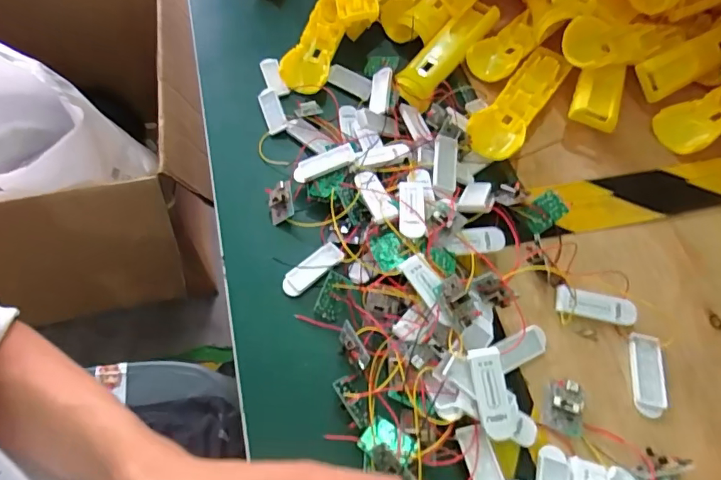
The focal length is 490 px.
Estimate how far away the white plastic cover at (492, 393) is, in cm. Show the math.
Edges: (483, 348), (505, 441)
Real size ≈ 6.5 cm
Size in the image = sqrt((505 - 483)^2 + (441 - 348)^2) = 96 px
Distance = focal length * real size / size in the image = 490 * 6.5 / 96 = 33.2 cm
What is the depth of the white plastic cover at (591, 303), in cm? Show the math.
Edges: (555, 298), (637, 315)
Real size ≈ 6.6 cm
Size in the image = sqrt((637 - 555)^2 + (315 - 298)^2) = 84 px
Distance = focal length * real size / size in the image = 490 * 6.6 / 84 = 38.5 cm
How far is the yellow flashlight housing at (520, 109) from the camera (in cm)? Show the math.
Edges: (565, 60), (475, 153)
Real size ≈ 12.9 cm
Size in the image = sqrt((565 - 475)^2 + (153 - 60)^2) = 129 px
Distance = focal length * real size / size in the image = 490 * 12.9 / 129 = 49.0 cm
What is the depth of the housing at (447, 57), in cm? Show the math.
Edges: (484, 5), (405, 100)
Real size ≈ 13.3 cm
Size in the image = sqrt((484 - 405)^2 + (100 - 5)^2) = 124 px
Distance = focal length * real size / size in the image = 490 * 13.3 / 124 = 52.6 cm
